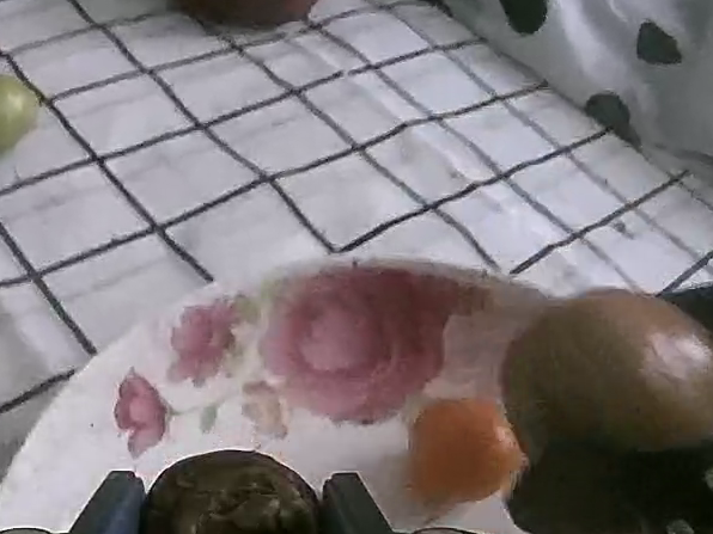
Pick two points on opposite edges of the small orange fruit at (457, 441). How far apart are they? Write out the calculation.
Actual size ≈ 2.7 cm
Edges: (447, 398), (473, 501)
Apparent size = √((473 - 447)² + (501 - 398)²) = 106 px
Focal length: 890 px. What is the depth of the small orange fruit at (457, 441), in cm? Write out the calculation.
Depth = focal length × actual size / apparent size = 890 × 2.7 / 106 = 22.7 cm
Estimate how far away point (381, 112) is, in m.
0.361
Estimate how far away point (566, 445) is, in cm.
16.4
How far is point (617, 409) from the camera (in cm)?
15.8
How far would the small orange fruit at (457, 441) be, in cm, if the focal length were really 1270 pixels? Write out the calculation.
Depth = focal length × actual size / apparent size = 1270 × 2.7 / 106 = 32.3 cm
